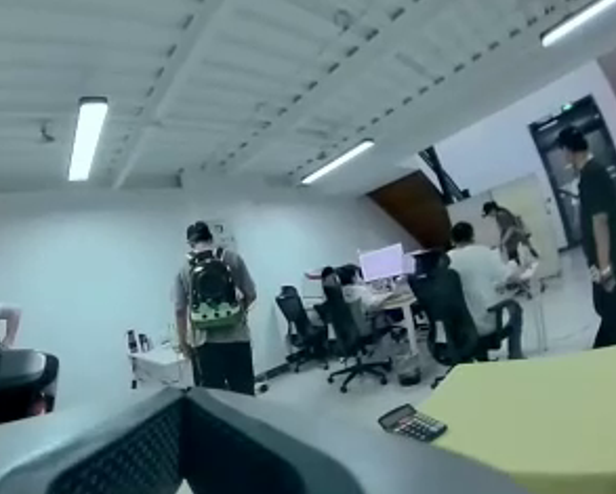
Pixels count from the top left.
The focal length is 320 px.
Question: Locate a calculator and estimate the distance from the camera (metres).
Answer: x=415, y=423, 0.8 m

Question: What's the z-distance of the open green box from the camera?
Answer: No open green box visible.

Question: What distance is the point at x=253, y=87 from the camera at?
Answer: Roughly 2.7 m.

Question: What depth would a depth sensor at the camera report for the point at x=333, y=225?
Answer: Roughly 5.6 m.

